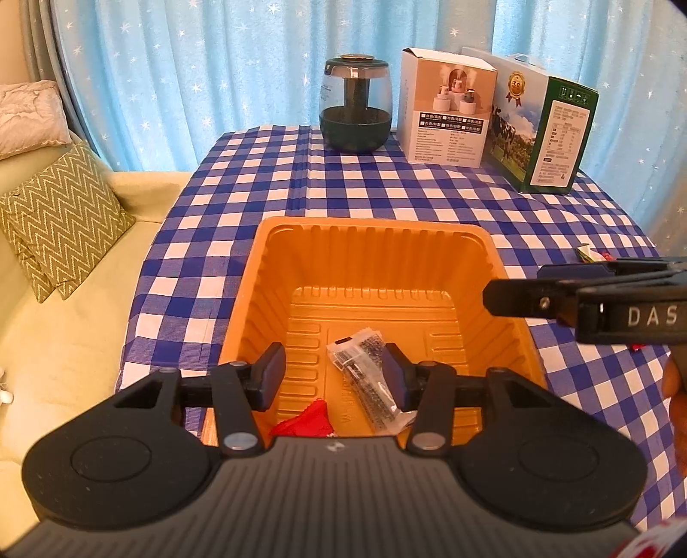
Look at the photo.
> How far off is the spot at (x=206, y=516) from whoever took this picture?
3.8 cm
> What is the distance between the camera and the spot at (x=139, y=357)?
24.5 cm
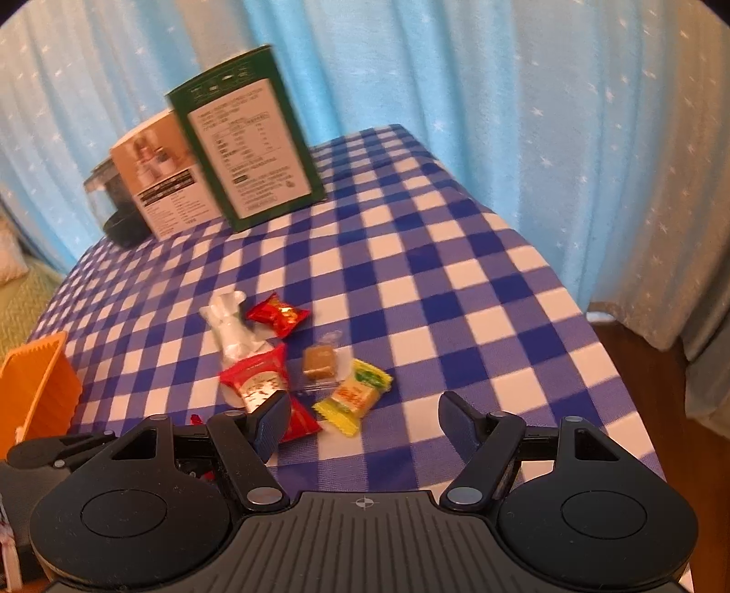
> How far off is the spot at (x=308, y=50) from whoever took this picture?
50.1 cm
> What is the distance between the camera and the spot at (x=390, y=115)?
56.4 cm
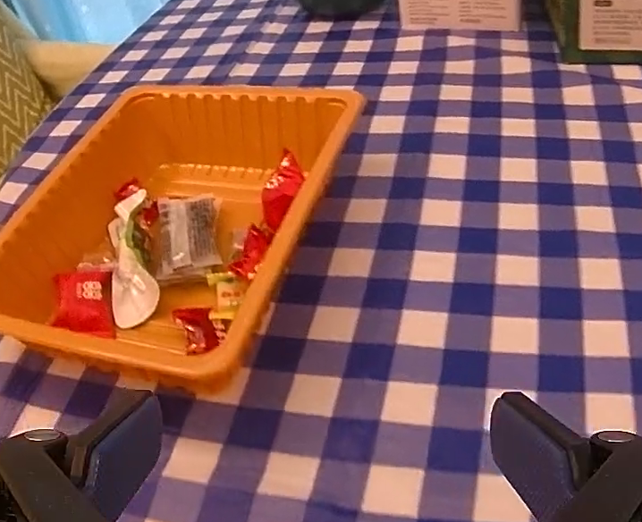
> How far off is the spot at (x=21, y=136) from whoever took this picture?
127.6 cm
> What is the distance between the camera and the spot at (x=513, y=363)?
37.1 cm
